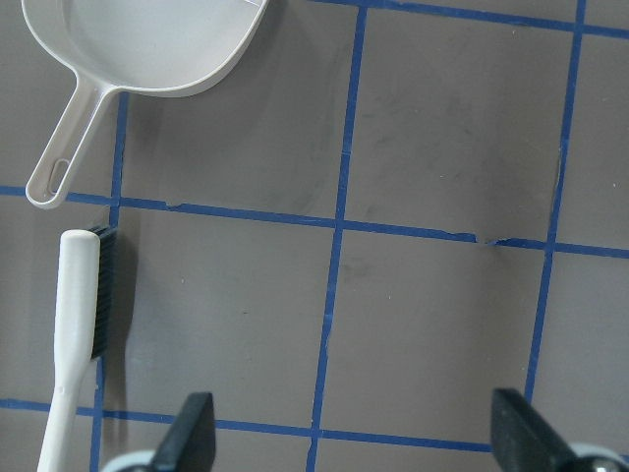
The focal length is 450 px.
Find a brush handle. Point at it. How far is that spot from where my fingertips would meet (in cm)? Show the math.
Where the fingertips would meet: at (351, 403), depth ≈ 16.0 cm
Brush handle: at (80, 250), depth ≈ 43.9 cm
Forward = object depth - fingertip depth = 43.9 - 16.0 = 27.9 cm
Right of the fingertips ≈ -24.4 cm
Down from the fingertips ≈ -4.3 cm
Distance = sqrt(forward^2 + right^2 + down^2) = sqrt(27.9^2 + (-24.4)^2 + (-4.3)^2) = 37.3 cm
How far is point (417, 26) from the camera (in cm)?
48.7
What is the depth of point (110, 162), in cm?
49.0
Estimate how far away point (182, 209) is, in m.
0.495
